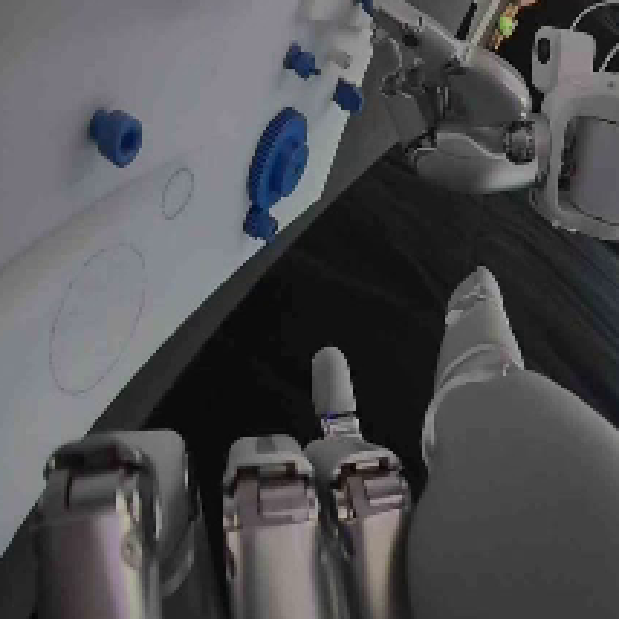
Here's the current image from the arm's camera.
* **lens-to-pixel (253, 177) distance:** 10 inches
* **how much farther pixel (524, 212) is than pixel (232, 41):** 69 inches
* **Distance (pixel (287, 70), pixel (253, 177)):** 2 inches
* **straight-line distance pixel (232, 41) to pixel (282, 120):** 4 inches
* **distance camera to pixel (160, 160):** 6 inches
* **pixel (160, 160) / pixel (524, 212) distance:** 86 inches
